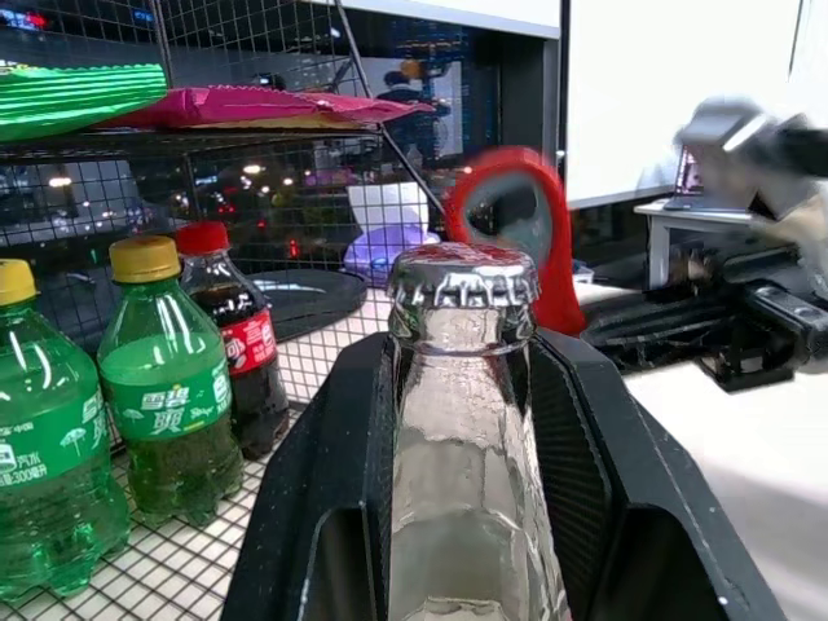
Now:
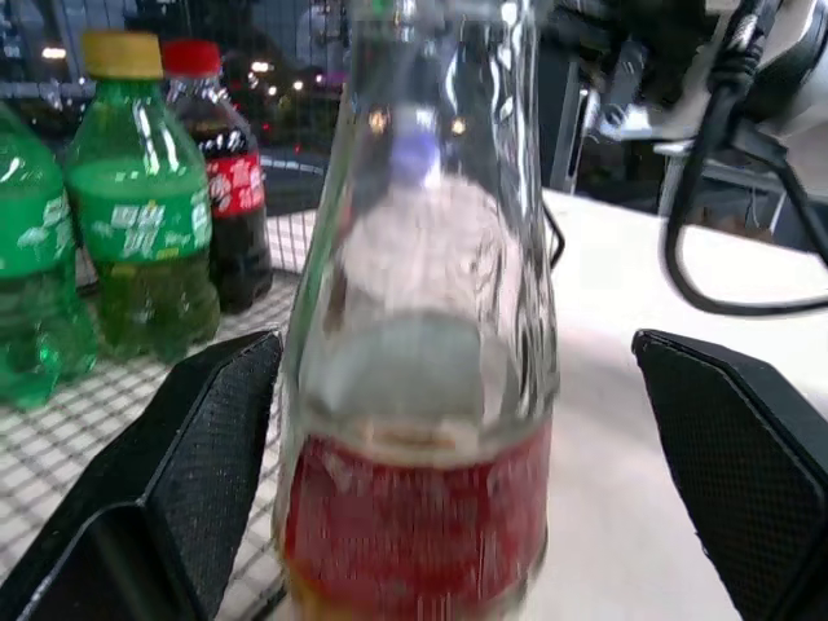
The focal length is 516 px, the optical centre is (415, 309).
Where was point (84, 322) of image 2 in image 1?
[120, 501]
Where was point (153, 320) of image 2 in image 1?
[183, 487]
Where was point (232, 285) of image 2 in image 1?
[251, 432]
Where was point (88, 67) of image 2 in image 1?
[117, 277]
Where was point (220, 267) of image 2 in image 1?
[240, 420]
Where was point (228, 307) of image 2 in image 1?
[249, 452]
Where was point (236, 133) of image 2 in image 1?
[244, 295]
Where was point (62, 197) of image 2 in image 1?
[97, 393]
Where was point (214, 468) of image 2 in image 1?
on the gripper
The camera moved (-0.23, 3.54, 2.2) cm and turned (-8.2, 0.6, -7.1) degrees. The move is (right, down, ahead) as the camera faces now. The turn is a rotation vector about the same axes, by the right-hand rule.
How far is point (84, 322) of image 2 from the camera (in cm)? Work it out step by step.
Same point in image 1: (120, 501)
Lens distortion: small
Without the rotation = (120, 501) rotated by (8.2, -0.6, 7.1) degrees = (107, 385)
Disparity in y = 385 − 322 = 63 px
Pixels from centre = 385 − 309 = 76 px
Depth = (focal length × move down − pixels from centre × move ahead) ÷ disparity = (516 × 3.54 − 76 × 2.2) ÷ 63 = (1826.64 − 167.2) ÷ 63 = 1659.44 ÷ 63 = 26.3 cm
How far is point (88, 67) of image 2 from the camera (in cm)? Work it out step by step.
Same point in image 1: (117, 277)
Lens distortion: small
Without the rotation = (117, 277) rotated by (8.2, -0.6, 7.1) degrees = (113, 163)
Disparity in y = 163 − 67 = 96 px
Pixels from centre = 163 − 309 = -146 px
Depth = (focal length × move down − pixels from centre × move ahead) ÷ disparity = (516 × 3.54 − (-146) × 2.2) ÷ 96 = (1826.64 − (-321.2)) ÷ 96 = 2147.84 ÷ 96 = 22.4 cm
